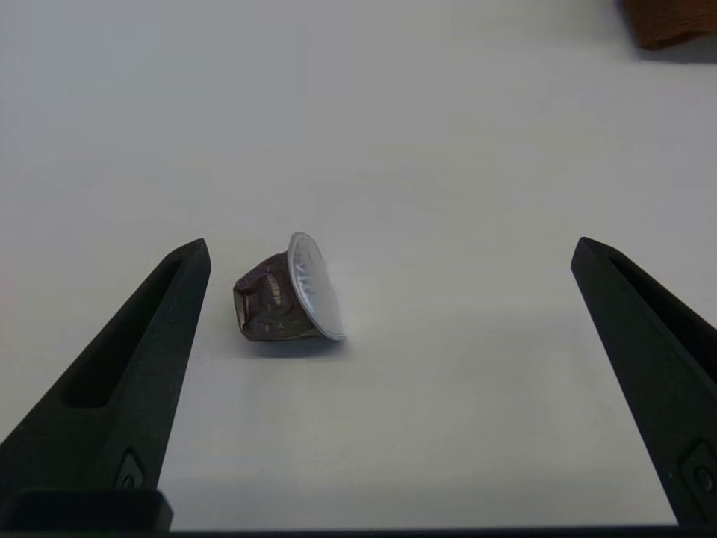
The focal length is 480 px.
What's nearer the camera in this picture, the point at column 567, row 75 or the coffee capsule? the coffee capsule
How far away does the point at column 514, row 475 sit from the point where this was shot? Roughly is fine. 139mm
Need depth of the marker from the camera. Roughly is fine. This image doesn't seem to have a marker in it.
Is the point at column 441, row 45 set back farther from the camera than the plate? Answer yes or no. This photo doesn't show any plate.
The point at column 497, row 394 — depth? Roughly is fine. 149mm
